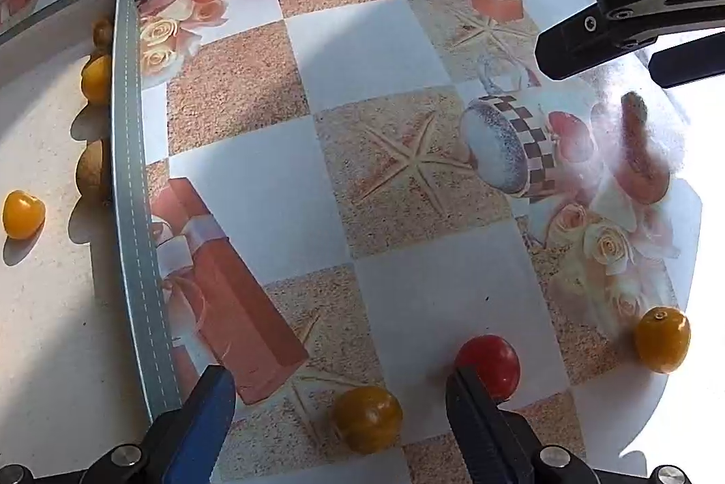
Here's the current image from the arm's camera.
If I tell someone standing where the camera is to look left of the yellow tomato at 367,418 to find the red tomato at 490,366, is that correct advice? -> no
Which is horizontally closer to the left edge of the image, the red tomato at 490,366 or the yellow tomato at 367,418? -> the yellow tomato
